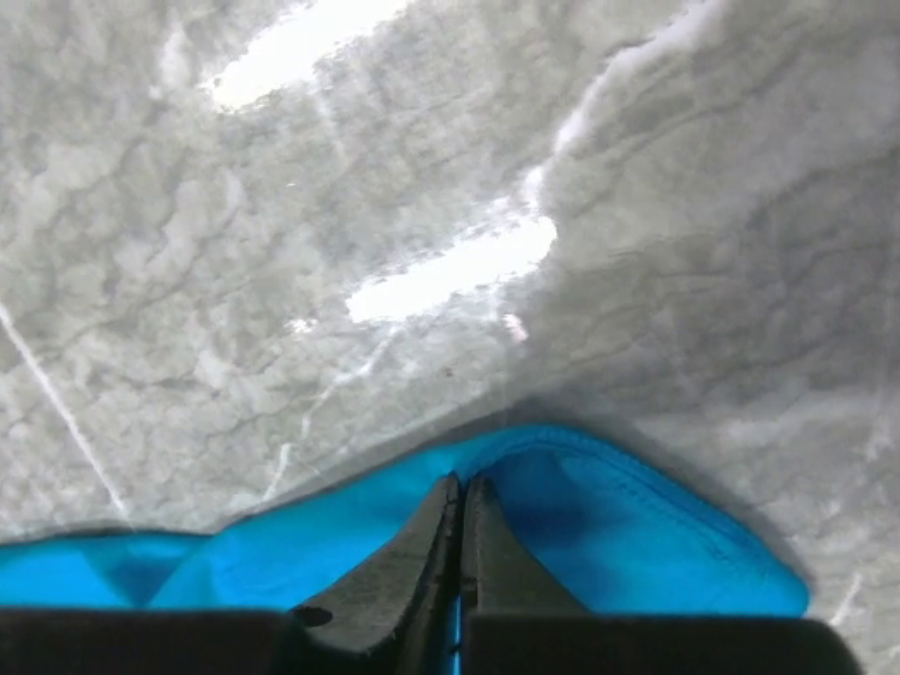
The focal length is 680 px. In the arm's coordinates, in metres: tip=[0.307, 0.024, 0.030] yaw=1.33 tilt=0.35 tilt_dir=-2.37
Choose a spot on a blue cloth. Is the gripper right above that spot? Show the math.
Blue cloth: pixel (631, 541)
Spot straight below the gripper: (487, 447)
Offset right in the picture ≈ 0.037 m
Offset up in the picture ≈ -0.023 m
Picture right, in the arm's axes = (cos(yaw), sin(yaw)) = (cos(1.33), sin(1.33)) = (0.238, 0.971)
Picture up, in the arm's axes = (-sin(yaw), cos(yaw)) = (-0.971, 0.238)
Move = offset right × picture right + offset up × picture up = 0.037 × (0.238, 0.971) + (-0.023) × (-0.971, 0.238) = (0.031, 0.030) m
Target = tip + move = (0.307, 0.024) + (0.031, 0.030) = (0.338, 0.054) m
Length of the move = √(0.031² + 0.030²) = 0.043 m
Lined up (within 0.02 m)? 0.043 ≥ 0.02, so no
